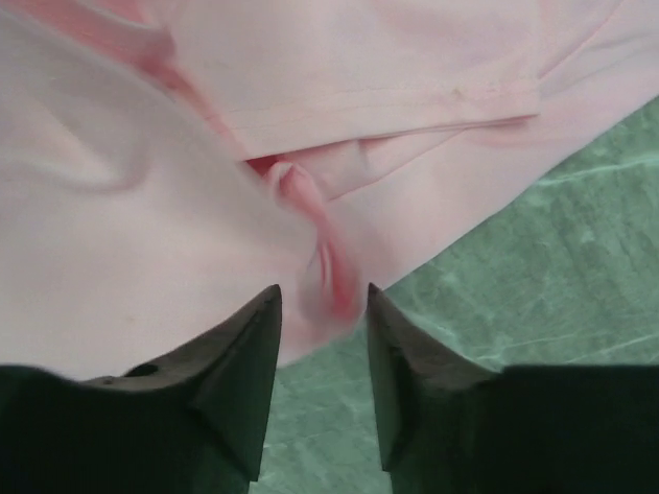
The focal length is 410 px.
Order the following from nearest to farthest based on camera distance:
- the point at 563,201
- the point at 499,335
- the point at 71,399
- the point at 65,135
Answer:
the point at 71,399
the point at 65,135
the point at 563,201
the point at 499,335

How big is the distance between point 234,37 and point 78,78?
2.37 inches

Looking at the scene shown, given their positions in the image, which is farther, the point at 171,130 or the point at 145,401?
the point at 171,130

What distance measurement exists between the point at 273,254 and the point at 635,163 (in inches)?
7.61

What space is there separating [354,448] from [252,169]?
0.18m

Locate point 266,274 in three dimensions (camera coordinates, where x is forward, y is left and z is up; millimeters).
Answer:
(186, 28, -12)

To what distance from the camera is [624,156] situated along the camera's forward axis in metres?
0.21

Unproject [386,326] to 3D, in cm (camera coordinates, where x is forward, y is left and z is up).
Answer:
(10.2, -1.4, -2.0)

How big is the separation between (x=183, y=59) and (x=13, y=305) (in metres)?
0.13

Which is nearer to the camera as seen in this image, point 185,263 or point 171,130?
point 171,130

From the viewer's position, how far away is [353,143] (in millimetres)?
176

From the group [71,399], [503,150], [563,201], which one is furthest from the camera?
[563,201]

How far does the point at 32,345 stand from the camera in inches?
7.58

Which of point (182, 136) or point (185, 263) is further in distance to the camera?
point (185, 263)

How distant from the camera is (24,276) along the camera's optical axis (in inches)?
7.10

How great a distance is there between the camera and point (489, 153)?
191 mm

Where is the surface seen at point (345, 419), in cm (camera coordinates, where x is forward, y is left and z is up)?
(23.9, -0.9, -10.0)

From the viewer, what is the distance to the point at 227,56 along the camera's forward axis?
16.0cm

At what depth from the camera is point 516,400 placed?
0.03 metres

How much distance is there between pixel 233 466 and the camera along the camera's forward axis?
0.273ft

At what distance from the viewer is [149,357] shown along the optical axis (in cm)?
20.0

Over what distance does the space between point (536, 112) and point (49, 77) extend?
20.1cm

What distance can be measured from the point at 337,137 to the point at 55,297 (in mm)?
144
